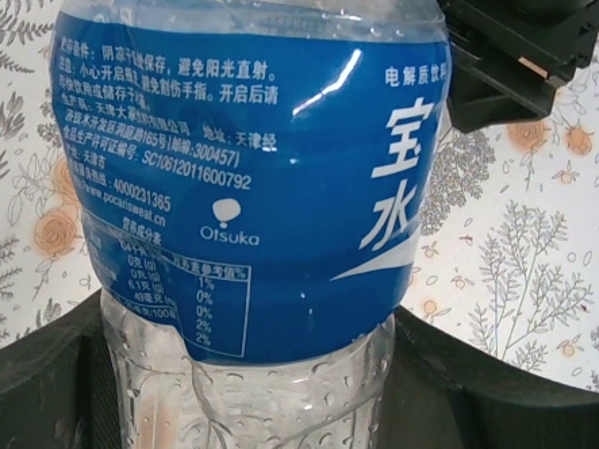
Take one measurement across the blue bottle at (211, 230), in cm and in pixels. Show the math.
True size ≈ 5.2 cm
Edge pixels: (83, 221), (415, 246)
Apparent size = √((415 − 83)² + (246 − 221)²) = 333 px
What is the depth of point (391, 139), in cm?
6.6
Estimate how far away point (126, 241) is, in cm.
7.7
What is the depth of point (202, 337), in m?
0.076
